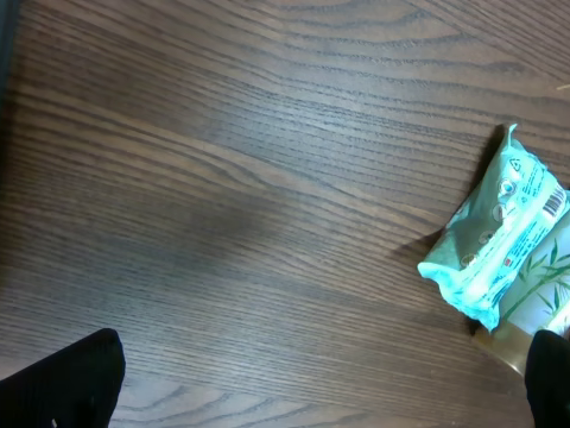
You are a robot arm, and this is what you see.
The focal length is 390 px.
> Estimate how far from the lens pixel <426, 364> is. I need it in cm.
Maybe 29.7 cm.
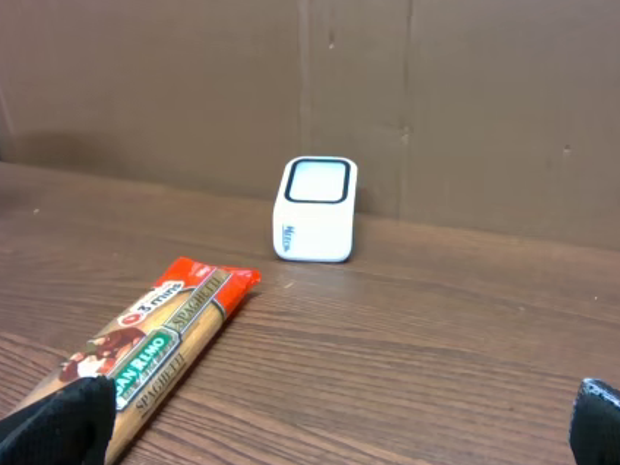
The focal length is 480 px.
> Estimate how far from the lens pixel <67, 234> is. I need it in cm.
Maybe 62.6 cm.
